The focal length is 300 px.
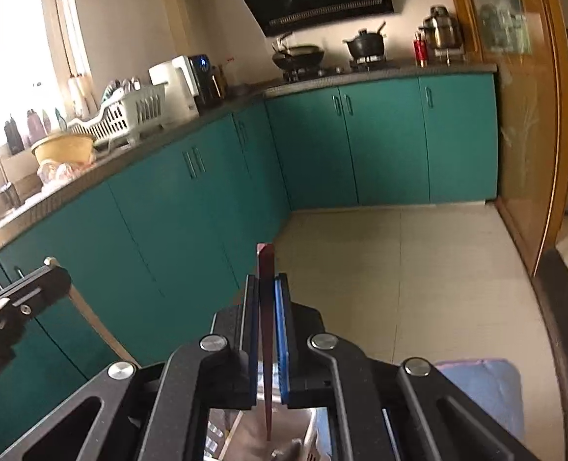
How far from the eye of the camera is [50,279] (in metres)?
0.13

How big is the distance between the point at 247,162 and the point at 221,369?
1.40 meters

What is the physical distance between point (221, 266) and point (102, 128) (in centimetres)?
71.4

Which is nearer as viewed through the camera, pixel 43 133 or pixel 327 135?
pixel 43 133

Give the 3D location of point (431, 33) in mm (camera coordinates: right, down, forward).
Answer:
(914, -1160, 1382)

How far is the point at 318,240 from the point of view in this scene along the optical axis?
162.7 cm

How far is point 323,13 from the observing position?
5.123 feet

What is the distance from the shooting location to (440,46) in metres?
1.39

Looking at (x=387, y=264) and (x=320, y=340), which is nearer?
(x=320, y=340)

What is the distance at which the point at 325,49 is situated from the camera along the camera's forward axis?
1.73 m

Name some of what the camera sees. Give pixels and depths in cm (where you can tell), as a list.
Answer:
- blue cloth (484,389): 29.6 cm
- dark red chopstick (266,360)

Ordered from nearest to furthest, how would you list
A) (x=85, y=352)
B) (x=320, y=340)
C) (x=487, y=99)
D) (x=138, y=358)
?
(x=320, y=340) < (x=85, y=352) < (x=138, y=358) < (x=487, y=99)

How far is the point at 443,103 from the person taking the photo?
1.29 m

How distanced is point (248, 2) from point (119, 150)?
1.43m

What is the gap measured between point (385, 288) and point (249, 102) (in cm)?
109.9

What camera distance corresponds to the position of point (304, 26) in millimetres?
1659

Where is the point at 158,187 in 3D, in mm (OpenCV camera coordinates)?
(-396, -134, 895)

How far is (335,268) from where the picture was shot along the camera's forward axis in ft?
4.59
